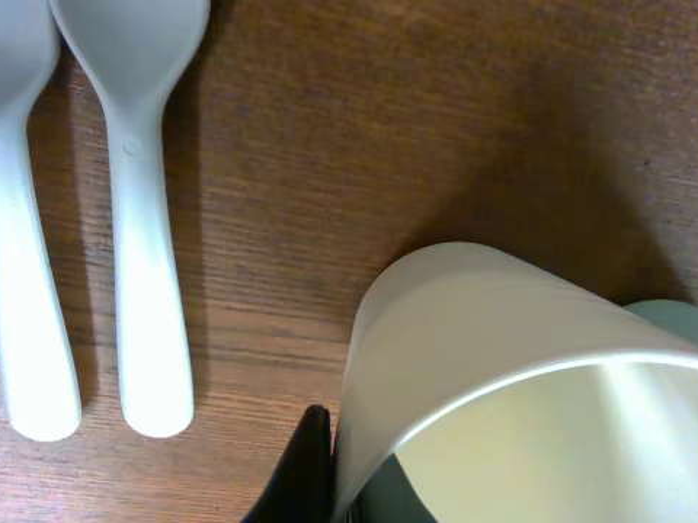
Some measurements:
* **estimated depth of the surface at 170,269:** 13 cm.
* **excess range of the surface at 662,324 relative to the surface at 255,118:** 2 cm.
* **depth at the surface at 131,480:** 17 cm.
